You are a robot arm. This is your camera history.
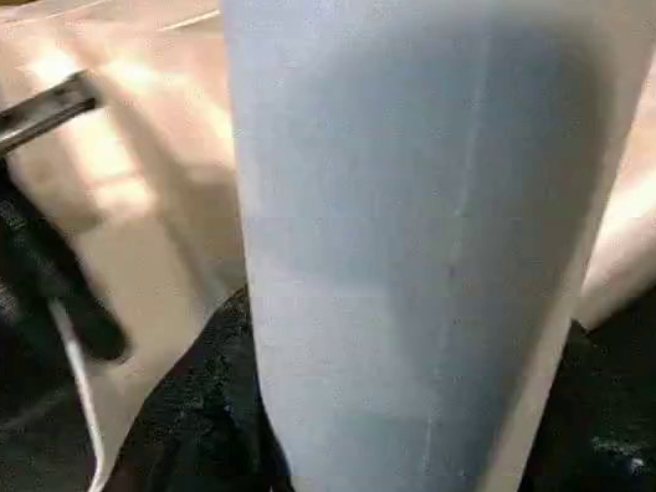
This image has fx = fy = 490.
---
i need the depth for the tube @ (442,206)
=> 1.8 inches
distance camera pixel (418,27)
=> 1.6 inches
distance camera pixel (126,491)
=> 2.2 inches
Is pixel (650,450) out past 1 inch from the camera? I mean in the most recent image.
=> Yes
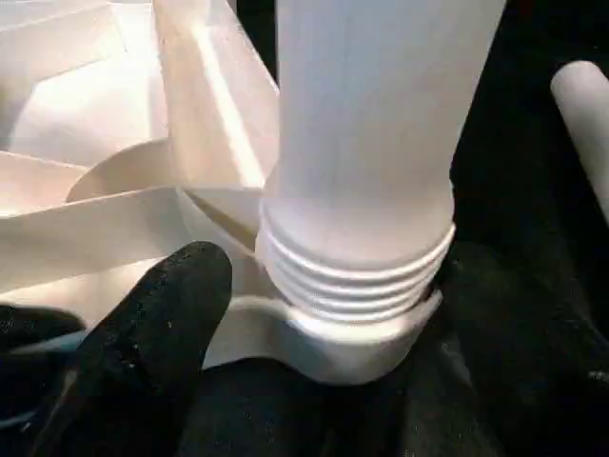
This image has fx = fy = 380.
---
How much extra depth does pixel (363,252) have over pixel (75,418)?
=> 0.9 inches
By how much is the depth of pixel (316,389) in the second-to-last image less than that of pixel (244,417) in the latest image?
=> 3.2 inches
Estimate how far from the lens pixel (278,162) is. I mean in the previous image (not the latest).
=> 2.0 inches
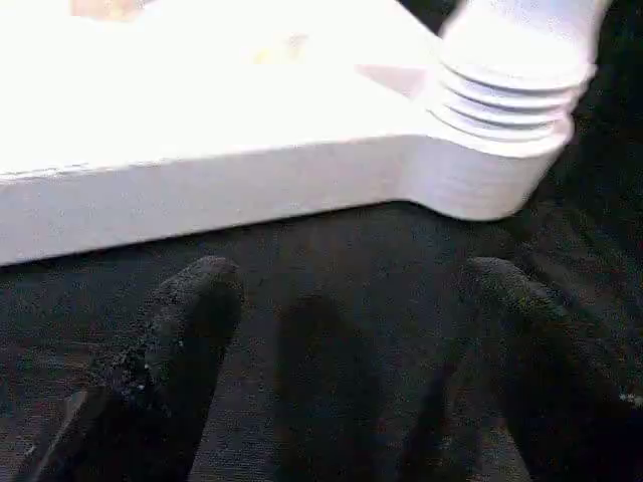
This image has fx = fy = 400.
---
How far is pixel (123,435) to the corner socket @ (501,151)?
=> 6.8 inches
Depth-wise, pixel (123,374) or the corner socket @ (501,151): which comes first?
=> Pixel (123,374)
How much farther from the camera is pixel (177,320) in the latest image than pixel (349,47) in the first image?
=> 1.2 inches
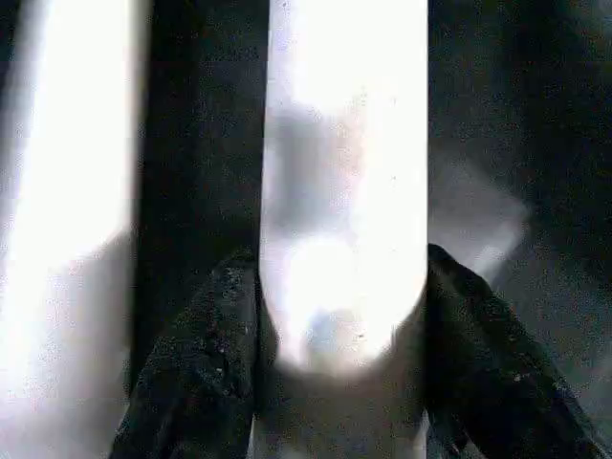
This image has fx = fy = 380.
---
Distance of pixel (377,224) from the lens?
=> 3.1 inches
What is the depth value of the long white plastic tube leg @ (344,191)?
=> 3.2 inches
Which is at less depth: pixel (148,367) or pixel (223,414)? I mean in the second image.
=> Pixel (148,367)
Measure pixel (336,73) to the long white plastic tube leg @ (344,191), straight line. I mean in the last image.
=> 1.1 inches
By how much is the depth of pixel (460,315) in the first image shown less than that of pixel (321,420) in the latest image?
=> 1.0 inches
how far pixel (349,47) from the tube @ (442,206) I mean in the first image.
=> 0.7 inches
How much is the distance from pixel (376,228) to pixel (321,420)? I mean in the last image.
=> 1.6 inches
